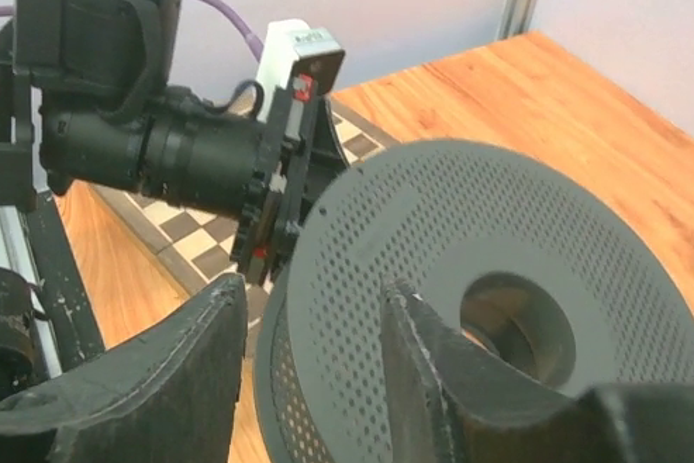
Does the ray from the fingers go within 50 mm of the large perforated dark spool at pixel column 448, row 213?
no
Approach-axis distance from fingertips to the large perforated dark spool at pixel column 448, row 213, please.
9.1 cm
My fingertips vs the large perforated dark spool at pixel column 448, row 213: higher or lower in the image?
lower
